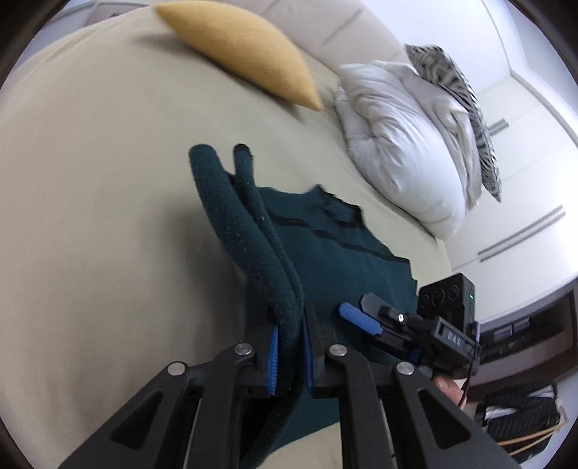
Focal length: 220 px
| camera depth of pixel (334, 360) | 2.8 inches |
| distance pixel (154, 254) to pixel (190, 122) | 6.6 inches |
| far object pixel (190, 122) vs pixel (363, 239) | pixel (363, 239) |
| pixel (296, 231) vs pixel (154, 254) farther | pixel (296, 231) |
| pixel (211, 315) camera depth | 6.1 inches |
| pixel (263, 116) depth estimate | 12.3 inches |
